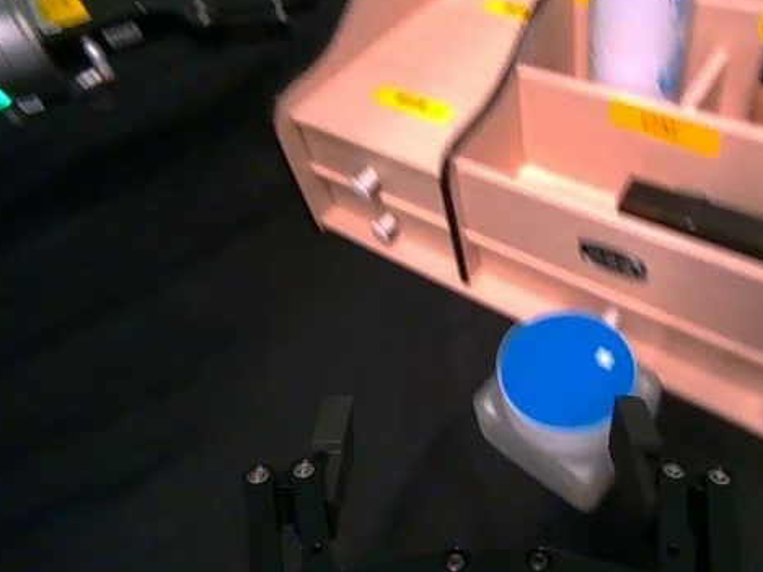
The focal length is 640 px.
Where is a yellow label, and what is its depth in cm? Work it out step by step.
Location: (680, 132)
Edges: (608, 108), (721, 146)
Span in pixels = sqrt((721 - 608)**2 + (146 - 108)**2) = 119 px
Real span ~ 5.1 cm
Distance = focal length * real span / span in pixels = 640 * 5.1 / 119 = 27.4 cm
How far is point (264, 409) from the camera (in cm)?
31.8
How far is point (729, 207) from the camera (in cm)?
28.2
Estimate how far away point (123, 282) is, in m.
0.39
